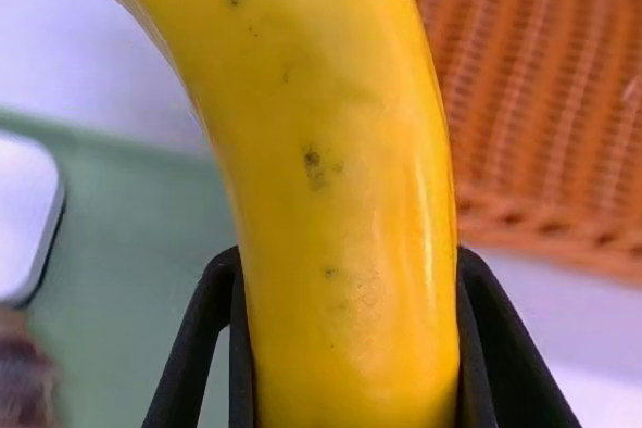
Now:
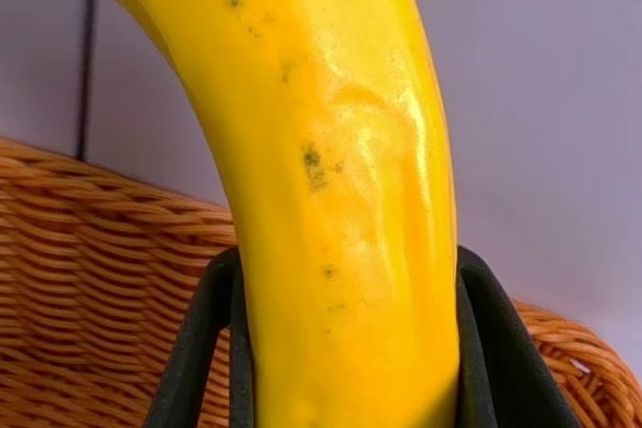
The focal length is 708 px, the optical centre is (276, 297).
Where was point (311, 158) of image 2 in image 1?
moved
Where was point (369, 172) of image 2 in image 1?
moved
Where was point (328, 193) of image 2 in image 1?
moved
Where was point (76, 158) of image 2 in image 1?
out of view
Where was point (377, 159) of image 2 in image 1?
moved
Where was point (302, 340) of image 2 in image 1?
moved
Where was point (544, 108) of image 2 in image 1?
out of view
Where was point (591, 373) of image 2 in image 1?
out of view
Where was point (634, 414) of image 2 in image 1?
out of view
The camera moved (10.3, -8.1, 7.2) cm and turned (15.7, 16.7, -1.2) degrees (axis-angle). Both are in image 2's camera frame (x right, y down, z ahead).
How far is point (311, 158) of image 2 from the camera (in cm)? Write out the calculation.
Match in image 1: it moved, so can't triangulate
Depth ≈ 8.1 cm
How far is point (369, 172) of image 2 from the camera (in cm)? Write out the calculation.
Match in image 1: it moved, so can't triangulate
Depth ≈ 8.2 cm
